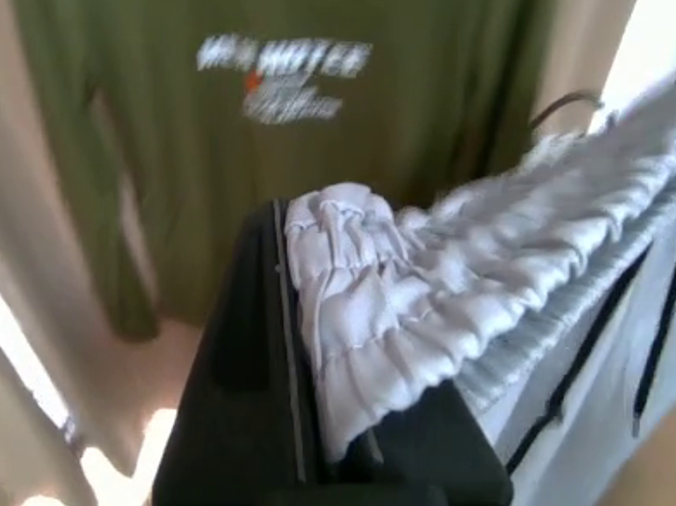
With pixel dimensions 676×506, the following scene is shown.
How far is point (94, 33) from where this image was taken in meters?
0.493

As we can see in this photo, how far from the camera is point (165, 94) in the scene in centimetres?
53.1

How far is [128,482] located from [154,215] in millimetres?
628

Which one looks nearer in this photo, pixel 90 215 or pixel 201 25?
pixel 201 25

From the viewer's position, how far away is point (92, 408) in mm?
853

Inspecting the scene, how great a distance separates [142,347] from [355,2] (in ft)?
2.086

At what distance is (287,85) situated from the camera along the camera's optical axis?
50.3 cm

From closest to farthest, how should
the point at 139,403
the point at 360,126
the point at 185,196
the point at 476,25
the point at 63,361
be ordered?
the point at 476,25
the point at 360,126
the point at 185,196
the point at 63,361
the point at 139,403

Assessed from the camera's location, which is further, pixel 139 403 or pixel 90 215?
pixel 139 403

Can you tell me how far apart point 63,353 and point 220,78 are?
0.475 m

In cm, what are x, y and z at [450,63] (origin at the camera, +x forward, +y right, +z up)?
(47.1, 8.8, 15.3)

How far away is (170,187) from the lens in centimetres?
61.7

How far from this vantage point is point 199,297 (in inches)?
28.97

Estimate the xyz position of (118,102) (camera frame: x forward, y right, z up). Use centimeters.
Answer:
(54.8, -22.2, 15.3)

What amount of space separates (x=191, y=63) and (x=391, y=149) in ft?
0.655

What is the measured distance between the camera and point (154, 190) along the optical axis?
2.065ft

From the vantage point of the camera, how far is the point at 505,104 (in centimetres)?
48.5

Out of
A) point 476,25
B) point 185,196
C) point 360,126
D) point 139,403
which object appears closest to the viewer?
point 476,25

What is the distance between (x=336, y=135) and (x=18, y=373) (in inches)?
20.68

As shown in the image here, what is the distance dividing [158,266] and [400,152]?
368mm

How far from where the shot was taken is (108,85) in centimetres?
53.3

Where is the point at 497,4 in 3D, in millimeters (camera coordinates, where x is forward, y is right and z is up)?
(434, 114, 183)

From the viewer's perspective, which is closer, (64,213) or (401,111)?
(401,111)
